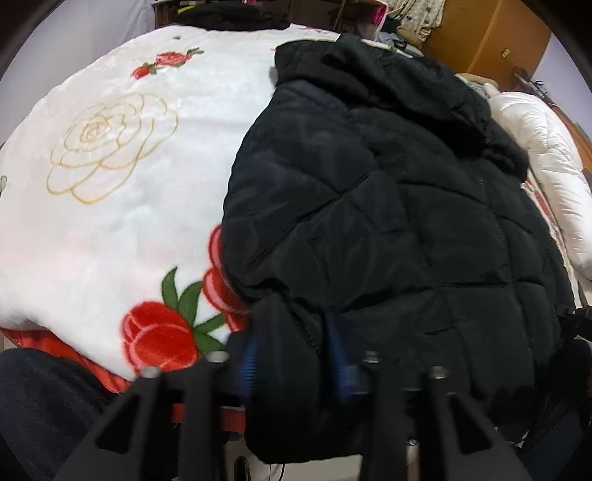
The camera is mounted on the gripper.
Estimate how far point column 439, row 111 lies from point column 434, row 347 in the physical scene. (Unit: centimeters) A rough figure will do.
26 cm

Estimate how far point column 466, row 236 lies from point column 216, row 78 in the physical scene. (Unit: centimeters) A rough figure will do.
36 cm

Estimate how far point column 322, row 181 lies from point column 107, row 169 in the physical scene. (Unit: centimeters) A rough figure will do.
20 cm

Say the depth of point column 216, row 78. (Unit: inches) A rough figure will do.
10 in

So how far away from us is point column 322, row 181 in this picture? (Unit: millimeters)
136 mm

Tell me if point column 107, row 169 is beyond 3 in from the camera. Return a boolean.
true

